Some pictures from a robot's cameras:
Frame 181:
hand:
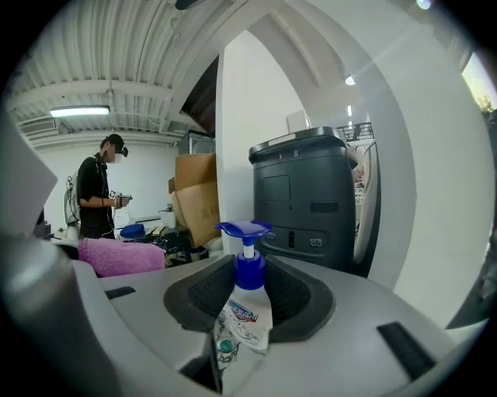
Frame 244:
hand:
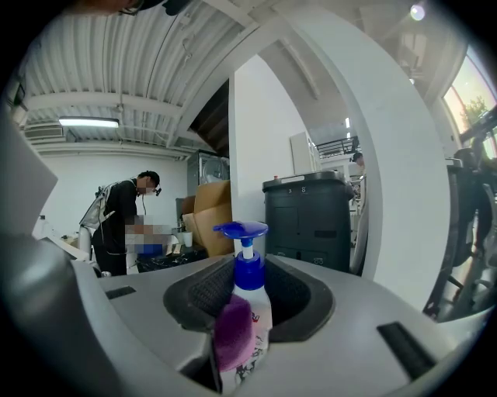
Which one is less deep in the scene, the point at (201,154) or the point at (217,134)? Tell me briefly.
Looks like the point at (201,154).
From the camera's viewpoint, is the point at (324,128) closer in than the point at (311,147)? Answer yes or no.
No.
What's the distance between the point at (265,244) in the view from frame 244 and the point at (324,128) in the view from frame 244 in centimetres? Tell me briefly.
606.4 centimetres or so.
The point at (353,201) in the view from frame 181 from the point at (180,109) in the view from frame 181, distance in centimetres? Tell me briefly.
Straight line: 261.6 centimetres.
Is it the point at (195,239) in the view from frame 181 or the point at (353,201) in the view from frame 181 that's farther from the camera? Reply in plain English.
The point at (195,239) in the view from frame 181, I'd say.
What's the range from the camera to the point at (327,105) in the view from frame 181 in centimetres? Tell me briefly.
Approximately 362.3 centimetres.
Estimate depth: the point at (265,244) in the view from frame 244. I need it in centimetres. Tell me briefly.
82.9 centimetres.
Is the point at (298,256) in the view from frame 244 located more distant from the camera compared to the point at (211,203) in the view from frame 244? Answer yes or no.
No.
